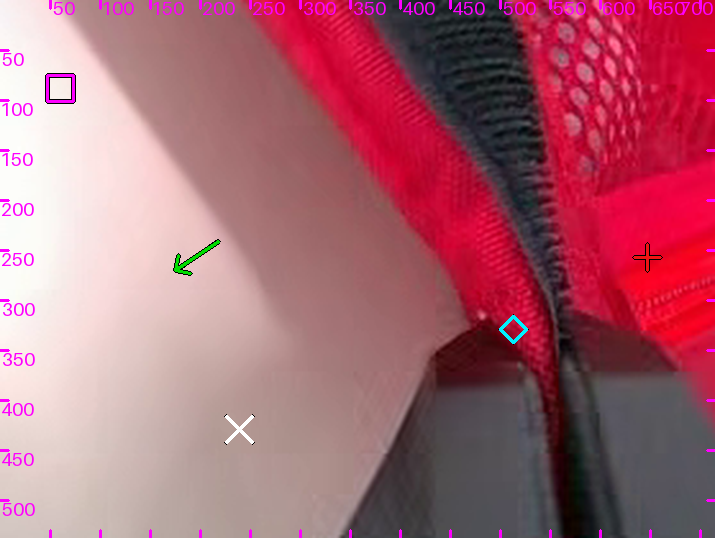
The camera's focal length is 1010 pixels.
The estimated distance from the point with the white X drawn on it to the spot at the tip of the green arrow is 1.7 cm.
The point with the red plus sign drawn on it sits 13.1 cm from the camera.
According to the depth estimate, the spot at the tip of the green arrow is 10.4 cm from the camera.
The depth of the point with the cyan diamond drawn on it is 9.1 cm.
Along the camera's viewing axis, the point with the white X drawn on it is 10.1 cm out.
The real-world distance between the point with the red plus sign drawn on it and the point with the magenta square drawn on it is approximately 7.5 cm.
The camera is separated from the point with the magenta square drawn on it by 10.6 cm.
